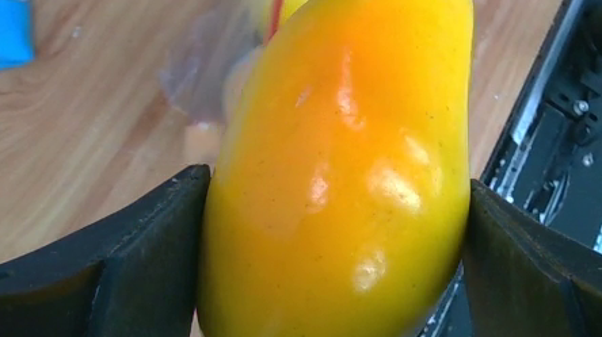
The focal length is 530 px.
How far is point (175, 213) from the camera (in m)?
0.11
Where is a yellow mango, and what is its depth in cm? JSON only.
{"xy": [338, 205], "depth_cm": 10.8}
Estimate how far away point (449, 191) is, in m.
0.12
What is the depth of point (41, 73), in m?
0.40
